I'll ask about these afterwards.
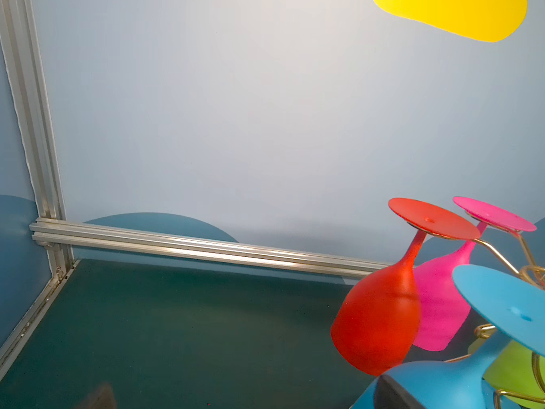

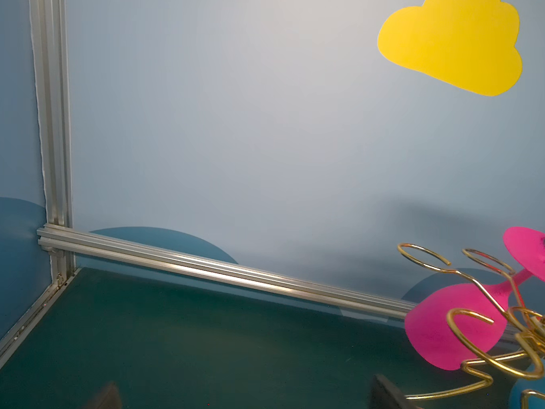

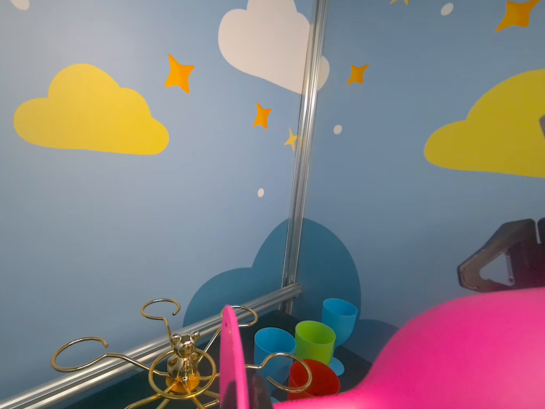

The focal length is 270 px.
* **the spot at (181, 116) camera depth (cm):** 58.0
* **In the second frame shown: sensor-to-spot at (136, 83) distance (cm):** 43.3
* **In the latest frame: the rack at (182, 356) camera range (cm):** 24.0
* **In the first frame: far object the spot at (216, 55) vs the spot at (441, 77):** spot at (441, 77)
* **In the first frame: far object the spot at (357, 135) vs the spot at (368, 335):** spot at (357, 135)
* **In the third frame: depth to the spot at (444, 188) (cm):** 67.2
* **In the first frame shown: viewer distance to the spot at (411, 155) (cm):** 55.6
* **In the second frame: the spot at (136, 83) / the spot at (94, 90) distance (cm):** 6.9
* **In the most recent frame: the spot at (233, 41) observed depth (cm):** 65.1
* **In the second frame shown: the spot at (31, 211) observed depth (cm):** 42.3
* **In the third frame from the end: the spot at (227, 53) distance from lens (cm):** 42.6
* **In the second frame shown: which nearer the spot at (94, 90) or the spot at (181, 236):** spot at (94, 90)
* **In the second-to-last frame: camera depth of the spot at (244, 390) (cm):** 39.7
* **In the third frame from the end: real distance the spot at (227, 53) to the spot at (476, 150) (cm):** 49.0
